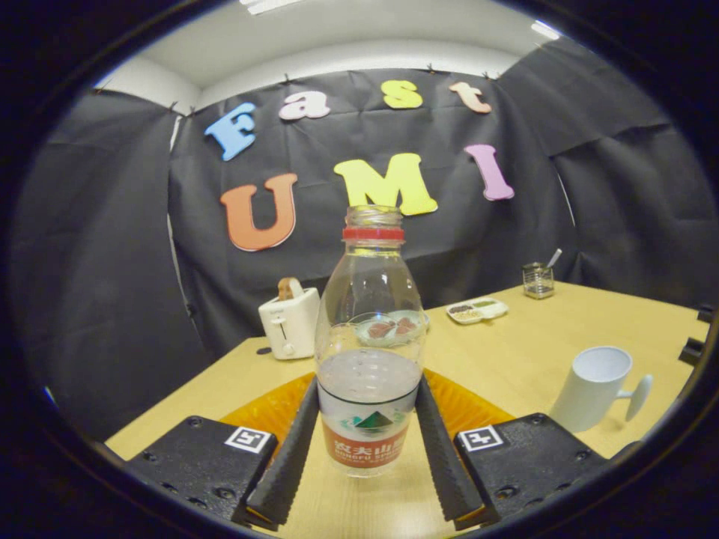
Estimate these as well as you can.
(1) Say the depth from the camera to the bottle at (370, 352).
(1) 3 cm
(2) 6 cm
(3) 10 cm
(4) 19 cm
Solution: 3
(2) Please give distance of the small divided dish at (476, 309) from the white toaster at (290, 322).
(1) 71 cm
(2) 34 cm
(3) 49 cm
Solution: 3
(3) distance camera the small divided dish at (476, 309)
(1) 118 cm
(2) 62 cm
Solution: 2
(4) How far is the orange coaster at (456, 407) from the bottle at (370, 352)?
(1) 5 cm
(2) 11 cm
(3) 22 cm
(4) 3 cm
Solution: 1
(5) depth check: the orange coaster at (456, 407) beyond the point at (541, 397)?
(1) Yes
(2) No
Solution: 2
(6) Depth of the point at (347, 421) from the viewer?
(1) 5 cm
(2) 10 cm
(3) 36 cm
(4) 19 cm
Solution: 2
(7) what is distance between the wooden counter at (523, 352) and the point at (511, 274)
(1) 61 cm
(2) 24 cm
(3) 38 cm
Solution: 1
